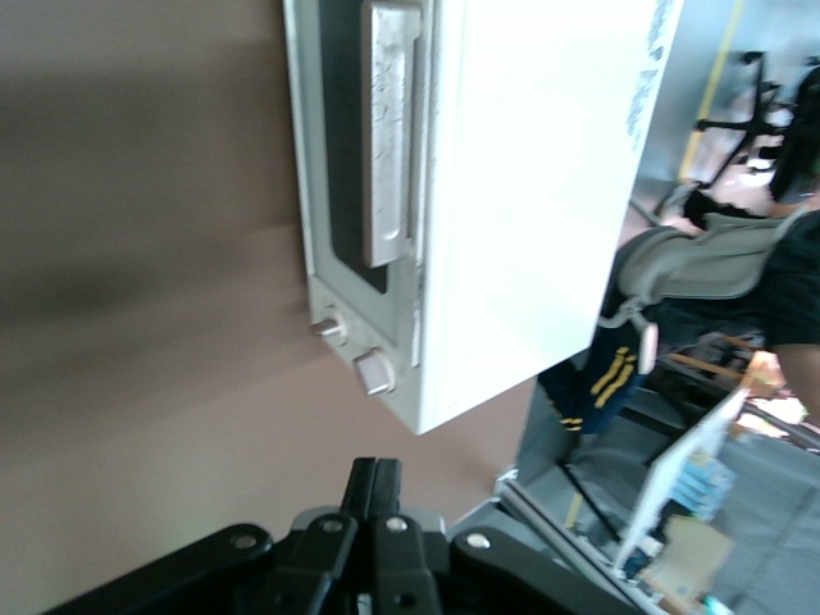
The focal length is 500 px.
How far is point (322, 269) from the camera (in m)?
0.439
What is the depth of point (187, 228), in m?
0.397
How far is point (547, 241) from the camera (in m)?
0.351
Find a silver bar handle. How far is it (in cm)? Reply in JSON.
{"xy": [391, 24], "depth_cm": 22.6}
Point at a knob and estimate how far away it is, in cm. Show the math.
Location: (374, 368)
Edge pixels: (367, 353), (385, 393)
Apparent size = √((385 − 367)² + (393 − 353)²) = 44 px
Real size ≈ 3.3 cm
Distance from the camera = focal length × real size ÷ apparent size = 500 × 3.3 ÷ 44 = 37.5 cm
